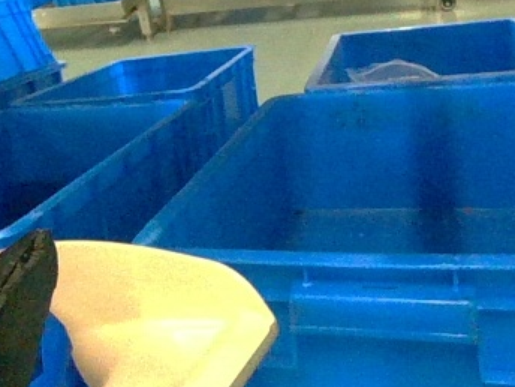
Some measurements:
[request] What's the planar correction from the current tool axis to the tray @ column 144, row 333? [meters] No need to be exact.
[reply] Shift 0.06 m left and 0.18 m down.
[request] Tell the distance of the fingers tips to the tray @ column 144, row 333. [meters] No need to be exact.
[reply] My estimate: 0.24 m.
